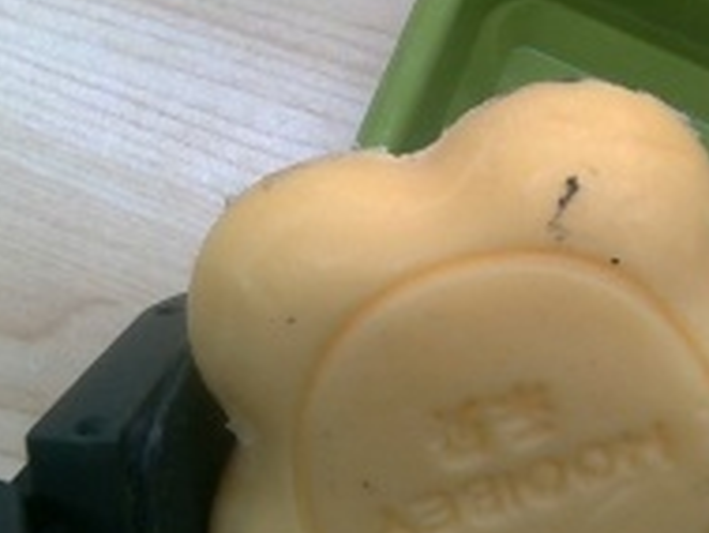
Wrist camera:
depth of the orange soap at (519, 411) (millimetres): 61
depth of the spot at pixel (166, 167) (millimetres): 178
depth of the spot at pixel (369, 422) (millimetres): 63
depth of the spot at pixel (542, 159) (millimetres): 60
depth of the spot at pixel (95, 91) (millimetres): 181
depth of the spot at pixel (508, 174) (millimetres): 60
